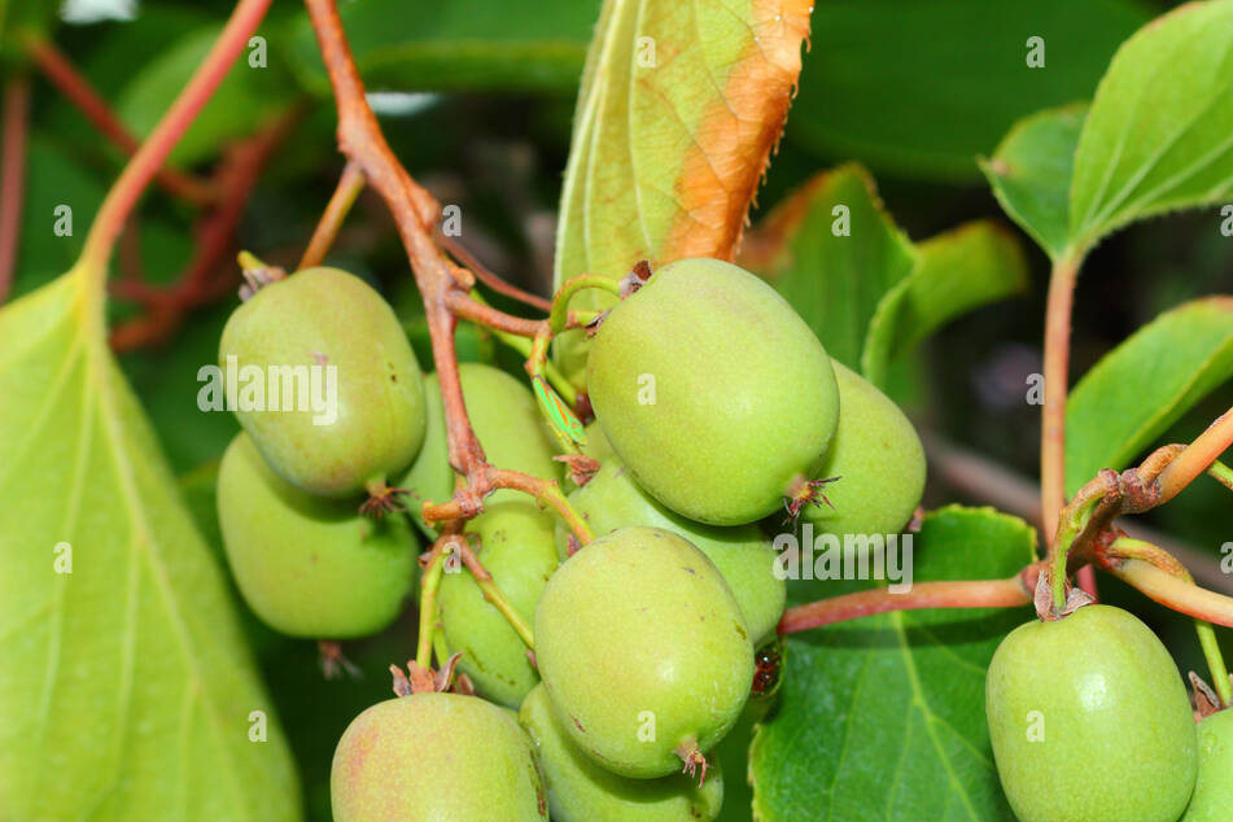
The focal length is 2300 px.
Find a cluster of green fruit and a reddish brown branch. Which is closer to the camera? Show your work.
Cluster of green fruit: pixel (556, 604), depth: about 21.6 cm
Reddish brown branch: pixel (910, 602), depth: about 24.6 cm
Comparison: 21.6 < 24.6
Answer: cluster of green fruit
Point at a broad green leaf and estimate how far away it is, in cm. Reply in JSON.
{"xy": [922, 781], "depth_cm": 26.2}
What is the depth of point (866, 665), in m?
0.27
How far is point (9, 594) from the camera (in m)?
0.27
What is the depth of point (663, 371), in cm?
21.9
